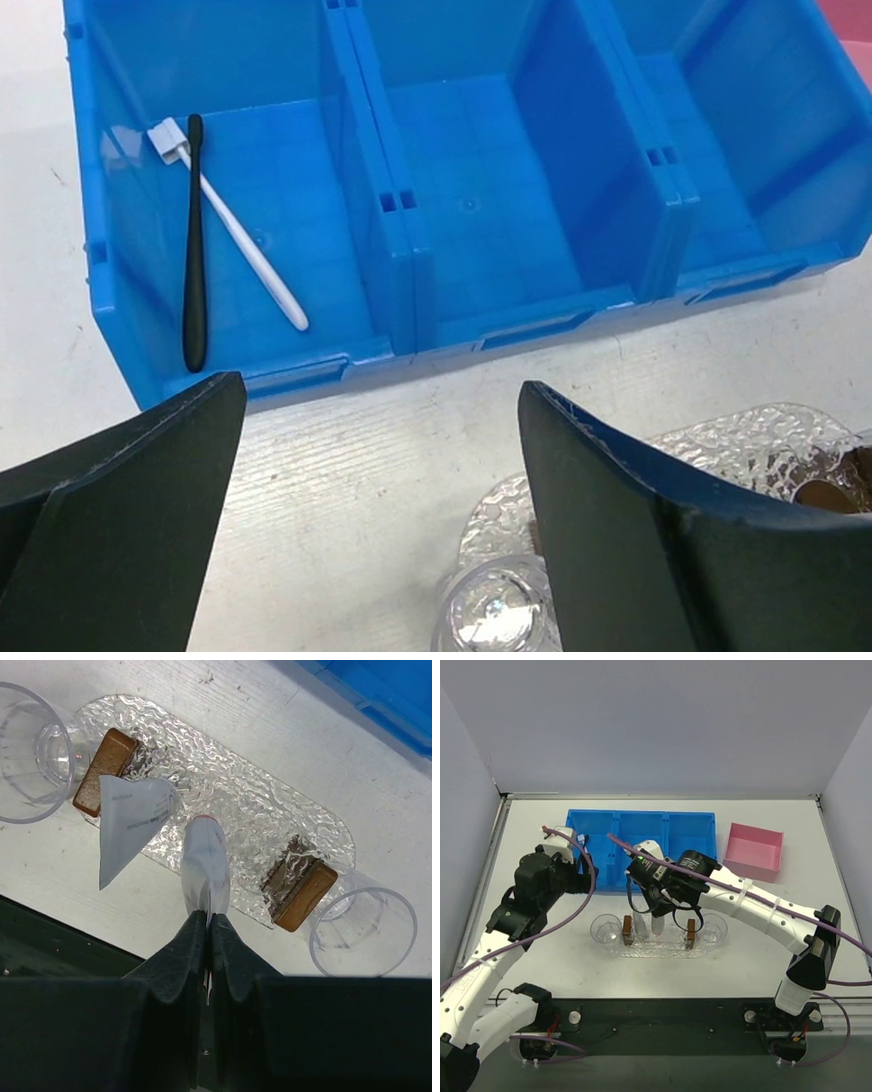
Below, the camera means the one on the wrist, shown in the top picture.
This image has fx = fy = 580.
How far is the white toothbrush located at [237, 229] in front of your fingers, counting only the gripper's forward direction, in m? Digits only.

0.211

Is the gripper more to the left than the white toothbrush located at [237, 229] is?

no

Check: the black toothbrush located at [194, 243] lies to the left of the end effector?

yes

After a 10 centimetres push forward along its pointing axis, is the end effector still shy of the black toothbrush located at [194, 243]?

yes

